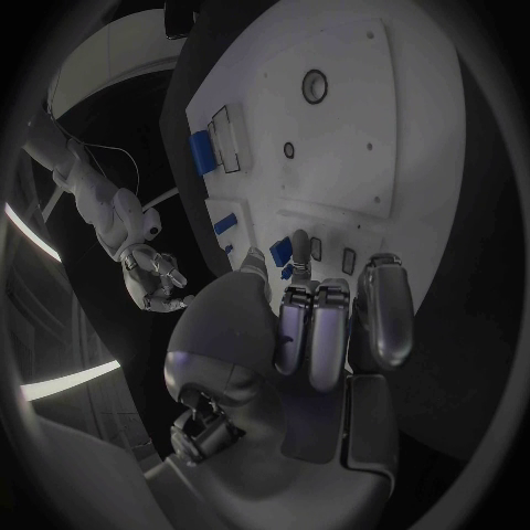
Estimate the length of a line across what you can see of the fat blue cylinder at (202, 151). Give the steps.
Actual size ≈ 6.1 cm
Opposite edges: (197, 131), (208, 172)
Apparent size = sqrt((208 - 197)^2 + (172 - 131)^2) = 42 px
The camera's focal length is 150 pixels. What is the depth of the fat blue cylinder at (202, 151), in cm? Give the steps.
Depth = focal length * actual size / apparent size = 150 * 6.1 / 42 = 21.8 cm
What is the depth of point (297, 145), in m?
0.115
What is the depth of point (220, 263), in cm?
50.9
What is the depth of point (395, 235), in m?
0.093
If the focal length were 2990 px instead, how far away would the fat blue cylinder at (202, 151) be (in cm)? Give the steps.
Depth = focal length * actual size / apparent size = 2990 * 6.1 / 42 = 434.3 cm
